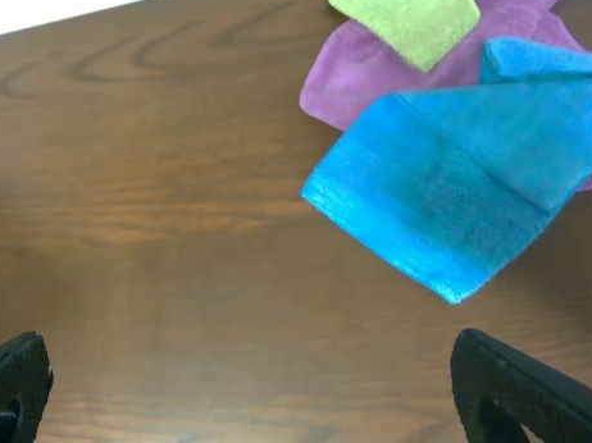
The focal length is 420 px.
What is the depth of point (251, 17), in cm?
50.7
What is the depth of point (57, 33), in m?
0.573
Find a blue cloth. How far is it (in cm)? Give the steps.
Location: (454, 172)
Opposite edges: (373, 250), (575, 52)
Apparent span = sqrt((575 - 373)**2 + (250 - 52)**2) = 283 px
Physical span ~ 23.8 cm
Distance from the camera = focal length * physical span / apparent span = 420 * 23.8 / 283 = 35.3 cm
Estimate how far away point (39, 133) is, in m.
0.508
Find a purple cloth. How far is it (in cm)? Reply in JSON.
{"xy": [359, 72], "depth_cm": 42.2}
